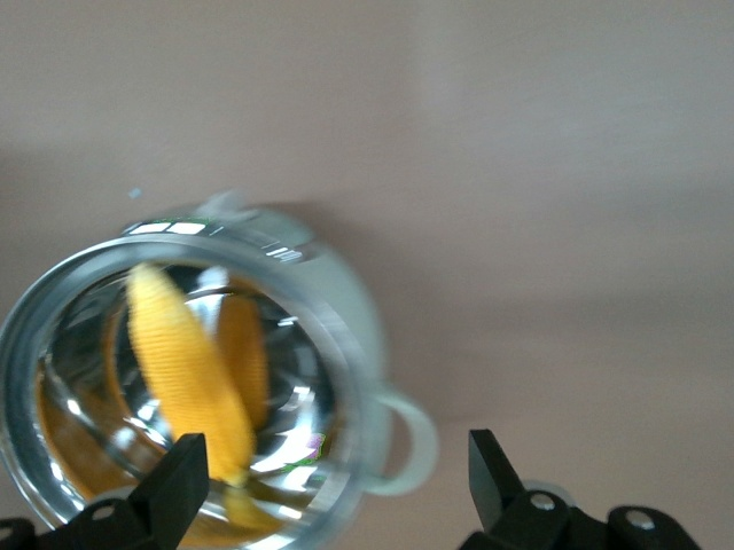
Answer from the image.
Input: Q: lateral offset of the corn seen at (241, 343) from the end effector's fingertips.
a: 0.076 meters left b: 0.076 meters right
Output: a
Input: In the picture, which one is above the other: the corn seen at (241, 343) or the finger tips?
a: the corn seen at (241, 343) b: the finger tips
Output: a
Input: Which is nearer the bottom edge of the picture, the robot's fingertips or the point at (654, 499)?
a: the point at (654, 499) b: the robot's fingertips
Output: a
